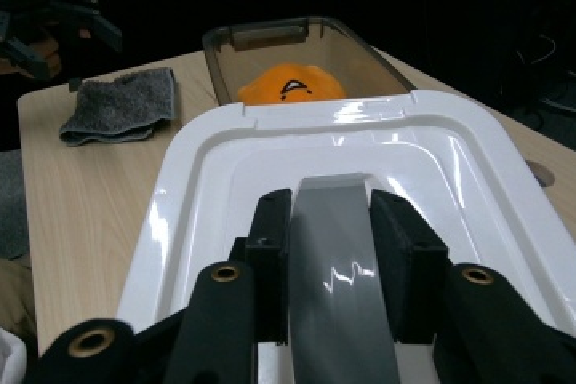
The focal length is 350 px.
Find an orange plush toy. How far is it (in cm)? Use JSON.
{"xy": [292, 84], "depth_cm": 34.2}
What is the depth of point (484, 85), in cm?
164.4
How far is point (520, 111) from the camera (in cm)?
174.6
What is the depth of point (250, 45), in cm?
42.2
